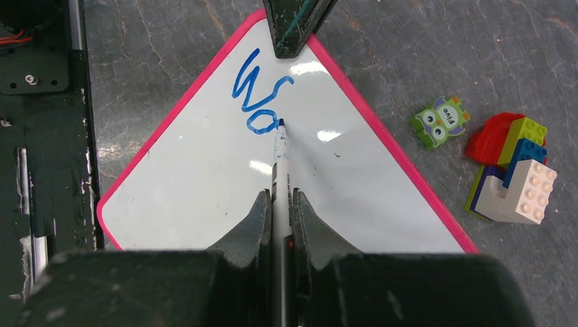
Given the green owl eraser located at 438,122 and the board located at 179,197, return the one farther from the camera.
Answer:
The green owl eraser is deeper.
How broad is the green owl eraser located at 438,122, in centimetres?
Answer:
Around 4.8 centimetres across.
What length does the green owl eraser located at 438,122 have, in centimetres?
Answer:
6.8 centimetres.
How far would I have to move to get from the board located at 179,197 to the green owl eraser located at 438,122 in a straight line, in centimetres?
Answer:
It comes to 32.0 centimetres.
